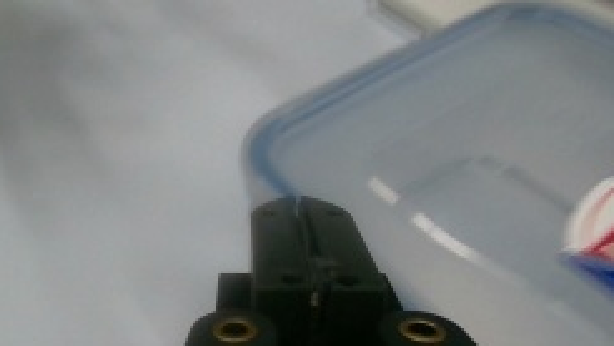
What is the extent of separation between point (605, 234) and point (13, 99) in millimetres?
248

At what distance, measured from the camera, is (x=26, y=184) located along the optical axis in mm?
215

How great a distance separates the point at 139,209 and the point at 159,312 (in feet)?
0.16

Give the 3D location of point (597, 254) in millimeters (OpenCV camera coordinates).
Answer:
(57, 16, 113)

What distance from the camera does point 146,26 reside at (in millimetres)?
299

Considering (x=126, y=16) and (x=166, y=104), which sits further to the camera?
(x=126, y=16)

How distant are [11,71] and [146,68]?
2.79 inches

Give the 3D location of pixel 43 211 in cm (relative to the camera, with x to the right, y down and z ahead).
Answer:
(-10.5, 1.5, 20.5)

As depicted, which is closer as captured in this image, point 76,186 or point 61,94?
point 76,186

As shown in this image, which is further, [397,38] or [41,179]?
[397,38]

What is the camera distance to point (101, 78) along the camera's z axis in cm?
26.6

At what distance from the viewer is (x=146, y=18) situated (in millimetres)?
304

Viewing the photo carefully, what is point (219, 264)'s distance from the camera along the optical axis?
19.2cm

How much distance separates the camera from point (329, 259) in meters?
0.09

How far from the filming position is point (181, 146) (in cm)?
23.4

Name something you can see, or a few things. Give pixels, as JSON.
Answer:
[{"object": "box", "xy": [512, 194]}]

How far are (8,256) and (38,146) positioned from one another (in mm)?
60

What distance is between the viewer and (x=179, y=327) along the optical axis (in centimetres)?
17.3
